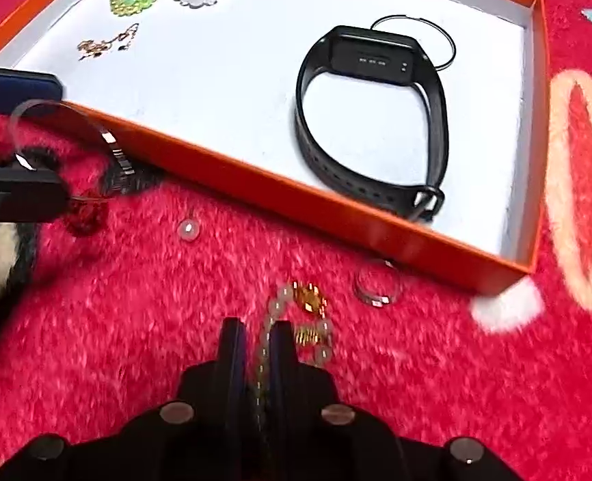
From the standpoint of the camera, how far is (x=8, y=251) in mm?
155

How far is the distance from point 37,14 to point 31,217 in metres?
0.20

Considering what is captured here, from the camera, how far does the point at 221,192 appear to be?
0.555ft

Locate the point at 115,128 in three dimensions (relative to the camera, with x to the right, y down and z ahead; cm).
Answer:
(-7.2, -4.5, 15.3)

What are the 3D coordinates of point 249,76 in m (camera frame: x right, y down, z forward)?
(-0.022, -0.080, 0.193)

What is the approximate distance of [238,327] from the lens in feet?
0.37

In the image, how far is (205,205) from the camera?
166 millimetres

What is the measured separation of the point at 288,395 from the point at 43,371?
0.338ft

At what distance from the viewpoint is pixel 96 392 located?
13.1cm

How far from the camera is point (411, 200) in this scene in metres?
0.15

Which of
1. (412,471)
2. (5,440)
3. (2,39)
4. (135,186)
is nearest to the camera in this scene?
(412,471)

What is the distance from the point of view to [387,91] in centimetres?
18.7

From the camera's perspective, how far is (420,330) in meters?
0.14

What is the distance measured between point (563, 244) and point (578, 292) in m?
0.02

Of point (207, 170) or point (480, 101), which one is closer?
point (207, 170)

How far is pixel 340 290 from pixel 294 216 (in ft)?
0.10

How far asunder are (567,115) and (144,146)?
0.690ft

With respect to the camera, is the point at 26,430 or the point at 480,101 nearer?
the point at 26,430

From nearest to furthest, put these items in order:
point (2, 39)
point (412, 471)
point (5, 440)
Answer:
point (412, 471)
point (5, 440)
point (2, 39)

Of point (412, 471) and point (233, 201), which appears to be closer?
point (412, 471)

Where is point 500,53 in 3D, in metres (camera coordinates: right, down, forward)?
(0.118, -0.103, 0.201)

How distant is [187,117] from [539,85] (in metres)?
0.17

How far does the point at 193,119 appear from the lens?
0.598 feet
